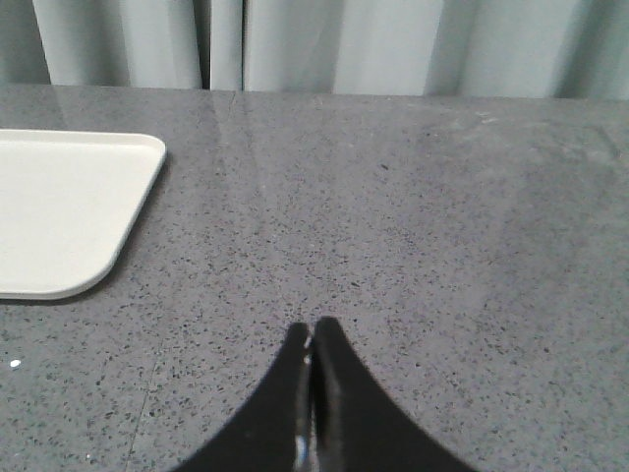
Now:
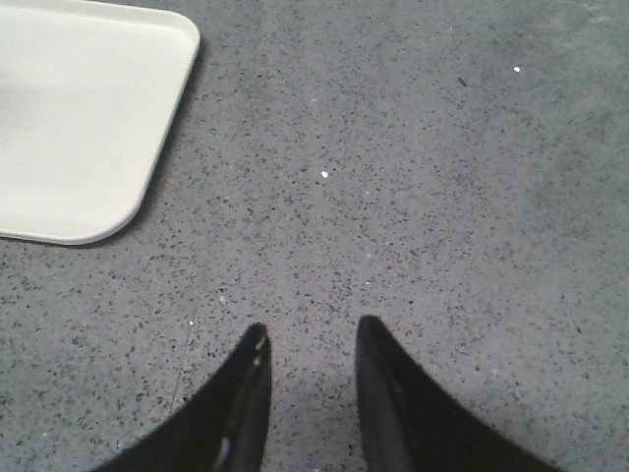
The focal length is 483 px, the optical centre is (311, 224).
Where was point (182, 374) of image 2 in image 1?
[149, 393]
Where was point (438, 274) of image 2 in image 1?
[377, 298]
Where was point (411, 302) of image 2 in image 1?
[355, 320]
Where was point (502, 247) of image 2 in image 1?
[430, 274]
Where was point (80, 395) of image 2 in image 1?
[52, 419]
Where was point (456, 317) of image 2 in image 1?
[395, 327]
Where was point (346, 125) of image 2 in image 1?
[291, 201]
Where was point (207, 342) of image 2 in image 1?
[172, 367]
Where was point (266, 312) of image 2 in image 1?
[226, 338]
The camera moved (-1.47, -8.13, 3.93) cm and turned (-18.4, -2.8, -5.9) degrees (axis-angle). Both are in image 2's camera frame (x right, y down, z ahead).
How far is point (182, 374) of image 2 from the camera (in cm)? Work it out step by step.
Same point in image 1: (149, 393)
Lens distortion: small
Corrected for the turn = (149, 393) rotated by (18.4, 2.8, 5.9) degrees = (175, 216)
Shift in y = 216 - 374 = -158 px
Pixels from centre = 216 - 224 = -8 px
Depth = (focal length * move down - pixels from centre * move ahead) / shift = (483 * (-8.13) - (-8) * 3.93) / (-158) = (-3926.79 - (-31.44)) / (-158) = -3895.35 / (-158) = 24.7 cm
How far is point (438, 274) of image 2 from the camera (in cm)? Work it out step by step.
Same point in image 1: (377, 298)
Lens distortion: small
Corrected for the turn = (377, 298) rotated by (18.4, 2.8, 5.9) degrees = (401, 149)
Shift in y = 149 - 274 = -125 px
Pixels from centre = 149 - 224 = -75 px
Depth = (focal length * move down - pixels from centre * move ahead) / shift = (483 * (-8.13) - (-75) * 3.93) / (-125) = (-3926.79 - (-294.75)) / (-125) = -3632.04 / (-125) = 29.1 cm
